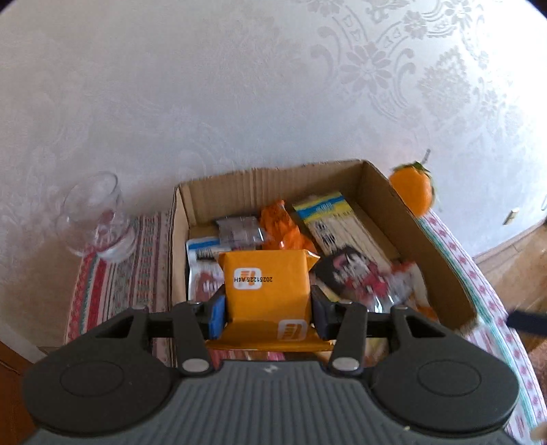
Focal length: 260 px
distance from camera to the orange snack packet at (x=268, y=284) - 12.9 cm
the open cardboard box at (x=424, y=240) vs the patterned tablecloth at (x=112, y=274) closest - the open cardboard box
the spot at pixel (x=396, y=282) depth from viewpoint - 21.9 cm
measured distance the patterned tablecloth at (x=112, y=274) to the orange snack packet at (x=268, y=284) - 24.5 cm
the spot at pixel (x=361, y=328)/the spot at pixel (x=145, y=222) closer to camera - the spot at pixel (x=361, y=328)
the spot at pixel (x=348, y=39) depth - 24.1 cm
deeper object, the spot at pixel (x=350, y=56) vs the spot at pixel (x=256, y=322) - the spot at pixel (x=350, y=56)
